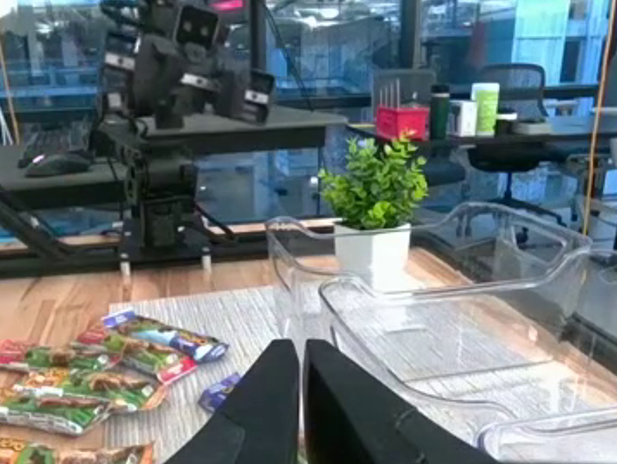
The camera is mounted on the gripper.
The spot at pixel 37,75 — depth? Answer in centimeters. A rough figure will do. Answer: 284cm
Identify whichever of the spot at pixel 19,64 and the spot at pixel 294,61 lies farther from the camera. Answer: the spot at pixel 294,61
Tell me which of the spot at pixel 182,38 and the spot at pixel 344,451 is more distant from the lens. Answer: the spot at pixel 182,38
How far away does the spot at pixel 246,354 sit from the point where this was shot? Answer in centimeters. A rough figure will do. Answer: 51cm
Along the viewing direction, how far away is the spot at pixel 272,360? Answer in centimeters. A rough figure will do. Answer: 9cm
